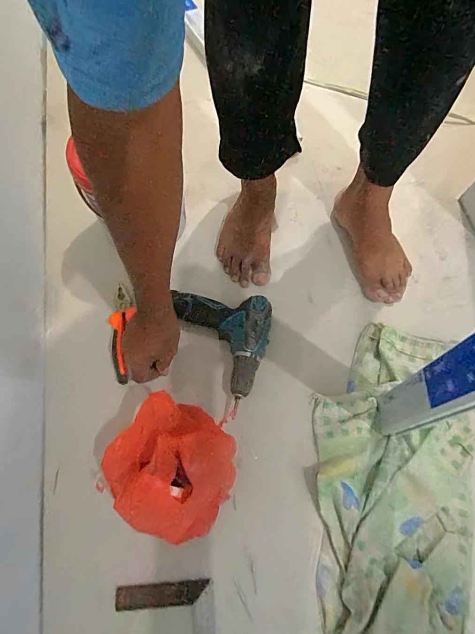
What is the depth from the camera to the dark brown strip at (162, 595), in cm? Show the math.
Opposite edges: (115, 596), (207, 587)
Real span across the line of sight ~ 12.8 cm
Span in pixels = sqrt((207 - 115)**2 + (596 - 587)**2) = 92 px
Focal length ~ 370 px
Distance from the camera = focal length * real span / span in pixels = 370 * 12.8 / 92 = 51.5 cm
